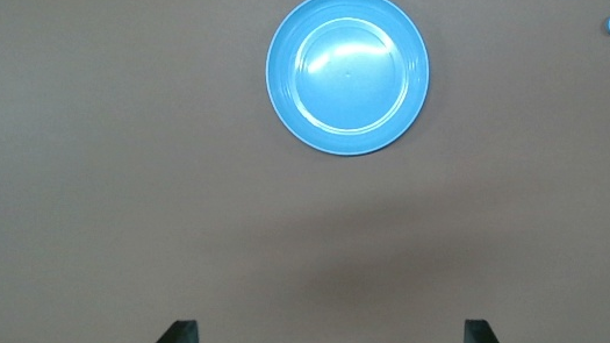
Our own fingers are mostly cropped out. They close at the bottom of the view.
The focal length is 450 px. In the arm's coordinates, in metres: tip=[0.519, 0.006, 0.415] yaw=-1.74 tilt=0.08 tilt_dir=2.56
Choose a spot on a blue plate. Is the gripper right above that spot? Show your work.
Blue plate: at (349, 70)
Spot straight below the gripper: (363, 157)
Error right in the image ≈ -0.016 m
Error up in the image ≈ 0.109 m
Image right, in the arm's axes = (cos(yaw), sin(yaw)) = (cos(-1.74), sin(-1.74)) = (-0.168, -0.986)
Image up, in the arm's axes = (-sin(yaw), cos(yaw)) = (0.986, -0.168)
Move = error right × image right + error up × image up = -0.016 × (-0.168, -0.986) + 0.109 × (0.986, -0.168) = (0.110, -0.003) m
New position = tip + move = (0.519, 0.006) + (0.110, -0.003) = (0.629, 0.003) m
Distance to move = √(0.110² + (-0.003)²) = 0.110 m
Lined up (within 0.02 m)? 0.110 ≥ 0.02, so no
